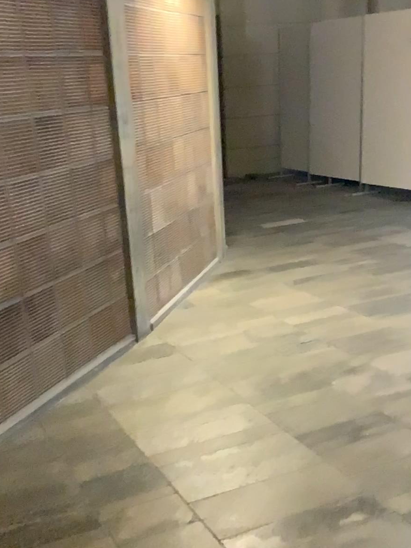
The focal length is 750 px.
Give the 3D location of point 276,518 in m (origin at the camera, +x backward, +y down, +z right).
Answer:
(-2.51, 0.84, 0.24)

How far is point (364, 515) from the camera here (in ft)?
8.19

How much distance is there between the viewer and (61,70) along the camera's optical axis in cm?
355

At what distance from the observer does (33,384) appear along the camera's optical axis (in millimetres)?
3448

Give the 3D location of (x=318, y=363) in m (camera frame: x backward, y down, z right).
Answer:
(-3.85, 0.46, 0.59)

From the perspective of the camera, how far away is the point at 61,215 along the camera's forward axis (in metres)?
3.60

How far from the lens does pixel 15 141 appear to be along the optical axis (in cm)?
325

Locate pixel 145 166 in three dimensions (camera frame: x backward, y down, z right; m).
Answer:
(-4.55, -0.64, -0.36)

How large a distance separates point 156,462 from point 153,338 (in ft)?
4.77

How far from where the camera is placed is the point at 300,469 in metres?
2.82

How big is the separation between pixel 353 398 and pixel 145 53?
7.91ft

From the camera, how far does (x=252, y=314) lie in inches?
184

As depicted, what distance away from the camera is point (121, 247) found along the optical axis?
165 inches

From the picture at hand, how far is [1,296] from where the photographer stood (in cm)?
320
